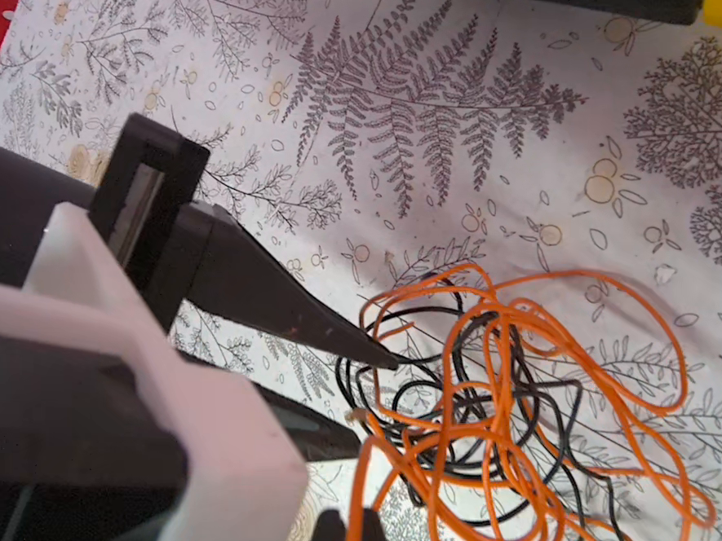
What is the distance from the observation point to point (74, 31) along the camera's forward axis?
0.44 metres

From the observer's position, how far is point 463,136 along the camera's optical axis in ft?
0.80

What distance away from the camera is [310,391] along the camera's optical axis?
274 mm

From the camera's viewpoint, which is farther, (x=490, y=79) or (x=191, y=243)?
(x=490, y=79)

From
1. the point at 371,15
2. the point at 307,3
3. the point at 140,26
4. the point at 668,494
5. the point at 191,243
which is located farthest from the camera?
the point at 140,26

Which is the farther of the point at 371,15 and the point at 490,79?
the point at 371,15

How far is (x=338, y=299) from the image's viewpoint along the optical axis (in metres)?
0.27

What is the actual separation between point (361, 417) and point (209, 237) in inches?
5.38

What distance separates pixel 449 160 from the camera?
0.806 ft

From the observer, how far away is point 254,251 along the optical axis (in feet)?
0.47

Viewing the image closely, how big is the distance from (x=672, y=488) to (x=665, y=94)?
0.13 m

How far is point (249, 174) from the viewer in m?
0.31

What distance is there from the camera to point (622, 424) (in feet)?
0.65

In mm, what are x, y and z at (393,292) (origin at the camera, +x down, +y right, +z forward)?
(9, 15, 254)

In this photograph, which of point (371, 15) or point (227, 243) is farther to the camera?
point (371, 15)

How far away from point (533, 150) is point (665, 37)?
0.06 metres

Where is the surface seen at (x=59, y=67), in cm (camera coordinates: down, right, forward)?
(-16.1, -25.2, 44.5)

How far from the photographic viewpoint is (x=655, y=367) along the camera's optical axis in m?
0.20

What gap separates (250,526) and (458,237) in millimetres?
184

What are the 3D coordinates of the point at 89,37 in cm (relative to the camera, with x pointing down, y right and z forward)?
(-17.6, -21.8, 42.5)

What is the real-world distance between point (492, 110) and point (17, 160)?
18.0cm

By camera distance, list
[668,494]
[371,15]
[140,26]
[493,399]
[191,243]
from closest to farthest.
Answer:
[191,243] → [668,494] → [493,399] → [371,15] → [140,26]

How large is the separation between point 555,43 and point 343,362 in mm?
162
